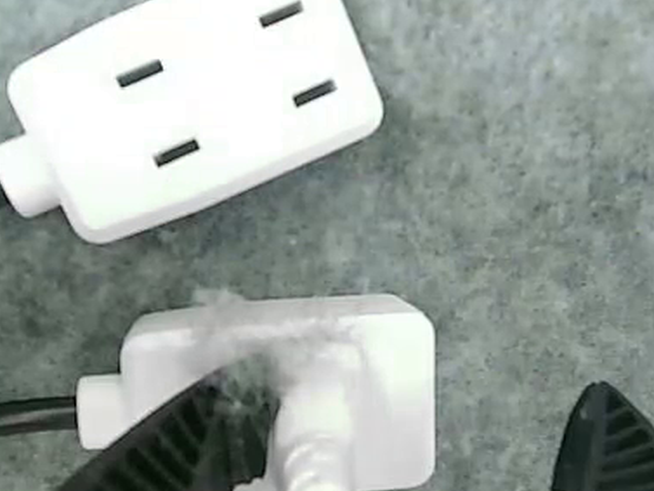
**Question:** Quick one: depth of the white plug located at [314, 450] in inches?
**Answer:** That's 4.3 in.

**Question:** So how far away from us is the spot at [252, 195] in this picture in inches?
**Answer:** Maybe 5.3 in.

**Question:** what depth is the spot at [474, 464] at
Report lengths in inches.
**Answer:** The depth is 6.0 in.

**Question:** I'd like the distance from the camera to the spot at [4, 259]. Report lengths in inches.
**Answer:** Maybe 5.1 in.

**Question:** I'd like the distance from the camera to the spot at [183, 306]. Report lengths in inches.
**Answer:** Somewhere near 5.4 in.

**Question:** Find the real distance, not the image one, between the spot at [474, 464] and the white plug located at [314, 450]. Report lengths in inches.
**Answer:** I get 2.1 in.

